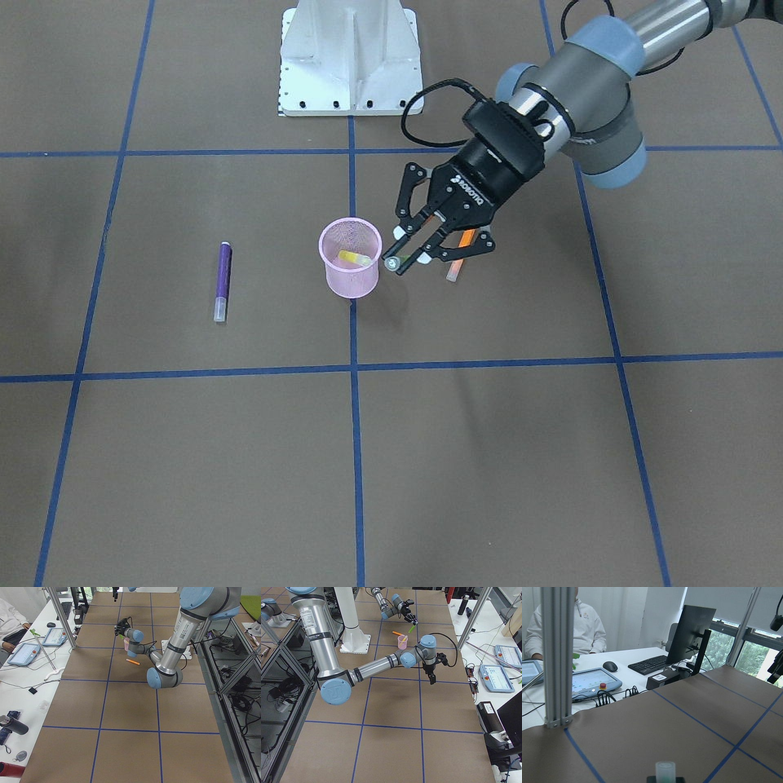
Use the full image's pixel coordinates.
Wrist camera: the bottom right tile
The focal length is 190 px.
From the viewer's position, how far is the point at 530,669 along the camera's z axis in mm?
911

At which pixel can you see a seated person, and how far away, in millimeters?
(589, 628), 1558 millimeters

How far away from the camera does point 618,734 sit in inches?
22.91

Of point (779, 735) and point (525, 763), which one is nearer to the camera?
point (525, 763)

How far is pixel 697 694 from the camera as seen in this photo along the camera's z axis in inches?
34.42

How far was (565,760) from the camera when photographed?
18.32 inches

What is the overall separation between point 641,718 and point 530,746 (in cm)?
33.6

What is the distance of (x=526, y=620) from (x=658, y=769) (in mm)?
1667

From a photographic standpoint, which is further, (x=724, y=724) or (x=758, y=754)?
(x=724, y=724)

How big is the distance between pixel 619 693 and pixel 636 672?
0.952 ft

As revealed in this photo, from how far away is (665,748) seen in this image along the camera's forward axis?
0.568 metres

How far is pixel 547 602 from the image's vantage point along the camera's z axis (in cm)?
39.1

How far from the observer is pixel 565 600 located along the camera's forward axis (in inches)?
16.21

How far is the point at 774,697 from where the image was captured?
101.0 cm

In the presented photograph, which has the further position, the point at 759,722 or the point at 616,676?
the point at 616,676

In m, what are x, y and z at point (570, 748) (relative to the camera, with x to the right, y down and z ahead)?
(-0.216, 0.164, 0.498)

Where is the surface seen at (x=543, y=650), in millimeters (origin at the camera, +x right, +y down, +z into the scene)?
(-252, -82, 439)

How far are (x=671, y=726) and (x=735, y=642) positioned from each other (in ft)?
2.797
